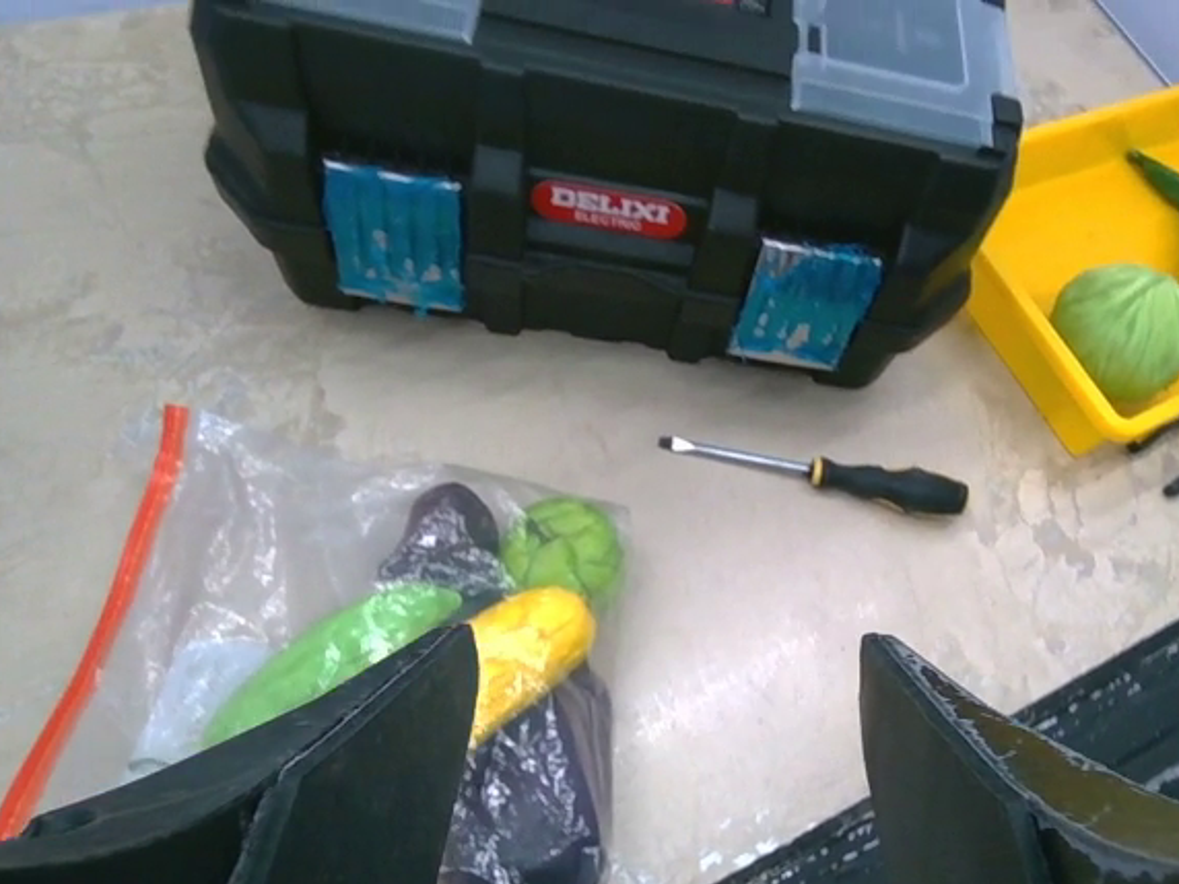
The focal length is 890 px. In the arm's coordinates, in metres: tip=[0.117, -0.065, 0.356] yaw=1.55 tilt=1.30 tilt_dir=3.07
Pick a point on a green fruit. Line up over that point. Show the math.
Green fruit: at (561, 540)
Going straight down, the gripper lands at: (575, 825)
Offset right in the image: about -0.016 m
Offset up in the image: about 0.138 m
Image right, in the arm's axes = (cos(yaw), sin(yaw)) = (cos(1.55), sin(1.55)) = (0.021, 1.000)
Image up, in the arm's axes = (-sin(yaw), cos(yaw)) = (-1.000, 0.021)
Move = offset right * image right + offset up * image up = -0.016 * (0.021, 1.000) + 0.138 * (-1.000, 0.021) = (-0.138, -0.013) m
Target = tip + move = (0.117, -0.065) + (-0.138, -0.013) = (-0.021, -0.078) m
Distance to move = sqrt((-0.138)^2 + (-0.013)^2) = 0.139 m
Lined up to begin with (within 0.02 m)? 0.139 >= 0.02, so no
